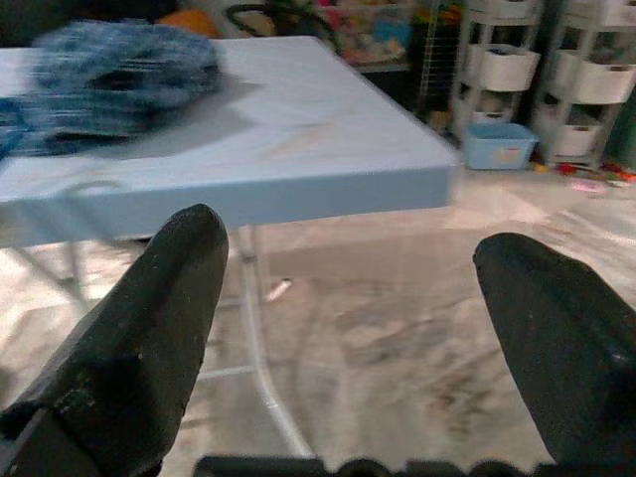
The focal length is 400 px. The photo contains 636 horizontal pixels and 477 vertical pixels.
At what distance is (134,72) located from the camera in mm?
374

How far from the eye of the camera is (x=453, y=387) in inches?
37.33

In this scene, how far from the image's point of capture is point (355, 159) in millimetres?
351

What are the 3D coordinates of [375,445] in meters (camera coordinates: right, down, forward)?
(0.121, 0.444, 0.837)

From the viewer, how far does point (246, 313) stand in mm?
821

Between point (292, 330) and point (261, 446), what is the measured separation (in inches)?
12.68

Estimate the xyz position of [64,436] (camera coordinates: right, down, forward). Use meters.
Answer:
(-0.040, 0.032, 0.064)

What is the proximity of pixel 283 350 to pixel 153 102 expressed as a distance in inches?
30.96

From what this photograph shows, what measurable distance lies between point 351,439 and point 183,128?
727 mm

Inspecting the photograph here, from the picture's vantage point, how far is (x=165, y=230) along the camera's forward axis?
86 mm

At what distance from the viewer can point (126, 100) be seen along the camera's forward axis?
36.5 centimetres

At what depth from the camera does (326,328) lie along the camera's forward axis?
1.104m

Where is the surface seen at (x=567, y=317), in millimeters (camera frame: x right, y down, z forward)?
(42, 14, 68)

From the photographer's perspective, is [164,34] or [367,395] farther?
[367,395]

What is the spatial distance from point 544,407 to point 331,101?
462 mm

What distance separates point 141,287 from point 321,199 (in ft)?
0.937

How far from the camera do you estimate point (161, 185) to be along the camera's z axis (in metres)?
0.316

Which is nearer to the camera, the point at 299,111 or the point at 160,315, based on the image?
the point at 160,315

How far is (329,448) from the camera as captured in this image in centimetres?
83.2

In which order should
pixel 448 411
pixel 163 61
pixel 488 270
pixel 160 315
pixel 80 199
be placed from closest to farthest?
1. pixel 160 315
2. pixel 488 270
3. pixel 80 199
4. pixel 163 61
5. pixel 448 411

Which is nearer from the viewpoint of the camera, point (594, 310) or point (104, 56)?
point (594, 310)

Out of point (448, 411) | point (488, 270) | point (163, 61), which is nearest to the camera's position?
point (488, 270)

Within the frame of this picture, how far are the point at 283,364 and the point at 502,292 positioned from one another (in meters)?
0.978
